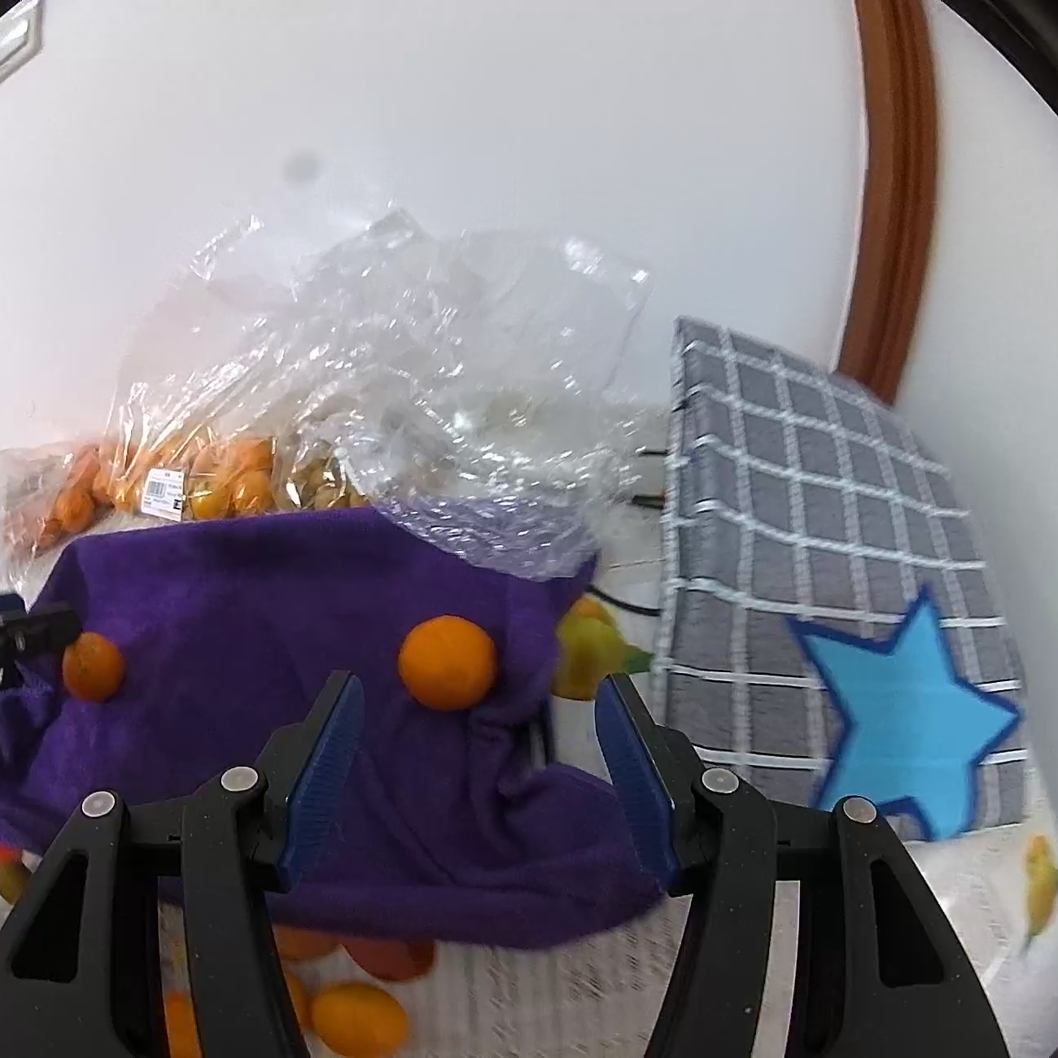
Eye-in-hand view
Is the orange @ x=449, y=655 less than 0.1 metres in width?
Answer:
Yes
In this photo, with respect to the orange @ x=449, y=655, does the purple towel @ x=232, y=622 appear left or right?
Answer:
left
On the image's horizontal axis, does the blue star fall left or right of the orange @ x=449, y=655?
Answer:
right
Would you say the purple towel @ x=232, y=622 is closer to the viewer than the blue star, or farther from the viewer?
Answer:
farther
